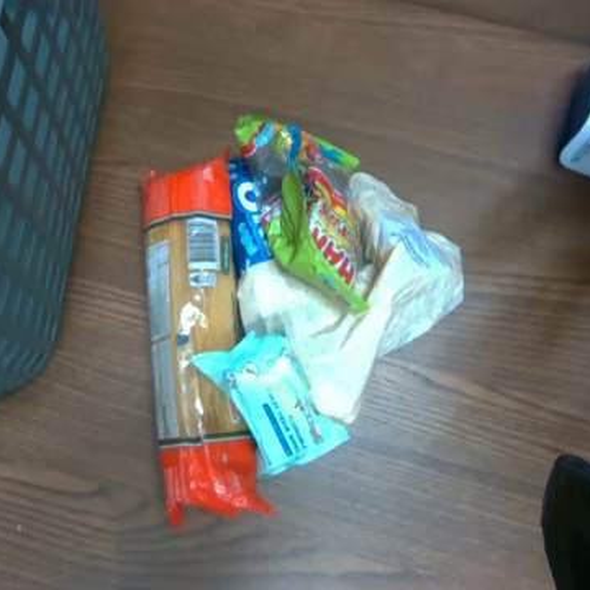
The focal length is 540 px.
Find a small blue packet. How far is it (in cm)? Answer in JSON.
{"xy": [258, 371], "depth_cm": 39.1}
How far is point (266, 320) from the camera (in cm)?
43.4
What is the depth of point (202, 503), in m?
0.39
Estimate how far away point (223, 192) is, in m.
0.46
